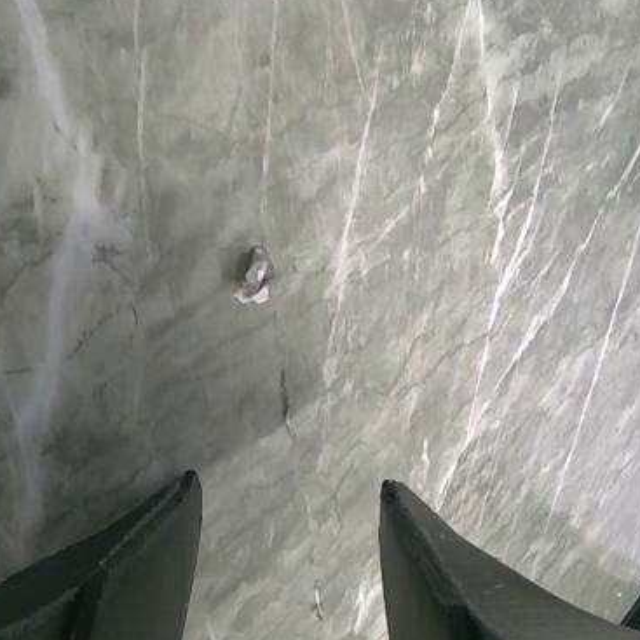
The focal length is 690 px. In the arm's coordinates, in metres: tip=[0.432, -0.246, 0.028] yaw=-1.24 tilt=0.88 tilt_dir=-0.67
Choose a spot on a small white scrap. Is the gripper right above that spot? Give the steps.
Small white scrap: at (253, 290)
Going straight down, the gripper lands at: (234, 465)
Error right in the image: about 0.004 m
Error up in the image: about 0.042 m
Image right, in the arm's axes = (cos(yaw), sin(yaw)) = (cos(-1.24), sin(-1.24)) = (0.325, -0.946)
Image up, in the arm's axes = (-sin(yaw), cos(yaw)) = (0.946, 0.325)
Move = error right * image right + error up * image up = 0.004 * (0.325, -0.946) + 0.042 * (0.946, 0.325) = (0.041, 0.010) m
Goal = tip + move = (0.432, -0.246) + (0.041, 0.010) = (0.473, -0.236) m
Distance to move = sqrt(0.041^2 + 0.010^2) = 0.042 m
Lined up (within 0.02 m)? 0.042 >= 0.02, so no
